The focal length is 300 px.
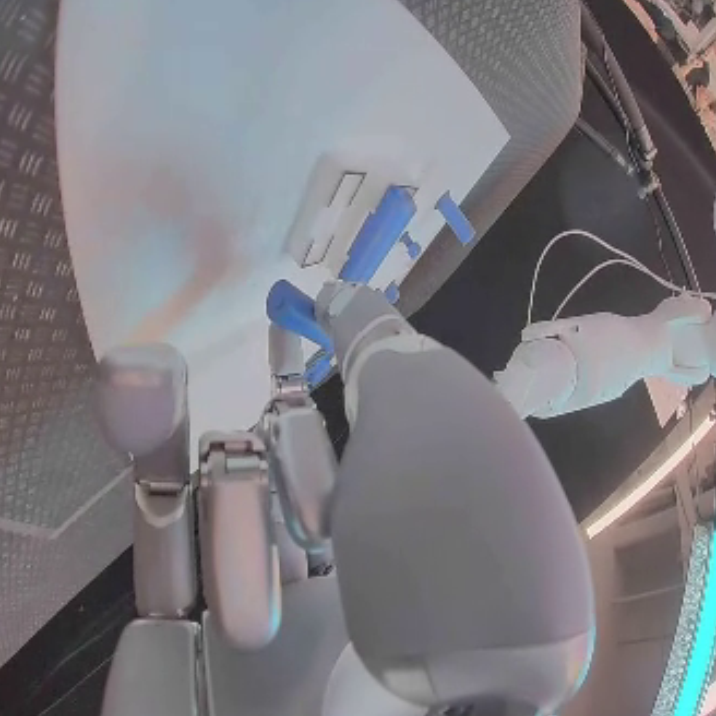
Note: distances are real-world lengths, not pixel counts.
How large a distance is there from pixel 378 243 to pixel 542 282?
66.3cm

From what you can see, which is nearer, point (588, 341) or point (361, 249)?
point (361, 249)

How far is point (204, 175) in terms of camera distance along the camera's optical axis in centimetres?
9.2

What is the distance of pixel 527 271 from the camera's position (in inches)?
26.40

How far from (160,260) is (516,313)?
80.2cm

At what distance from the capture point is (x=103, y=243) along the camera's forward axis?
75 mm

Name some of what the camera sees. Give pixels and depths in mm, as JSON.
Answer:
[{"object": "board", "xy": [234, 94], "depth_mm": 78}]

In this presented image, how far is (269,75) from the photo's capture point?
8.2 centimetres

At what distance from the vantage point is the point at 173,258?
10.6 cm

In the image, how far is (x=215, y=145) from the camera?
0.283 feet

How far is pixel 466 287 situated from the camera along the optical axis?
78.7cm

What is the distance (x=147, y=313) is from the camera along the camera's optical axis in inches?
4.43

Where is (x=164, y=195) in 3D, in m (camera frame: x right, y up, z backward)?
(-0.066, 0.047, -0.084)

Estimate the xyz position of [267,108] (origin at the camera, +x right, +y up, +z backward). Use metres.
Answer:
(-0.032, 0.074, -0.091)

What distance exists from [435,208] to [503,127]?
0.107 m

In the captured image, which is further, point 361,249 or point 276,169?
point 361,249

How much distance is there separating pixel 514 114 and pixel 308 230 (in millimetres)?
256

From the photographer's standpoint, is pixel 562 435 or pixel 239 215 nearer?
pixel 239 215
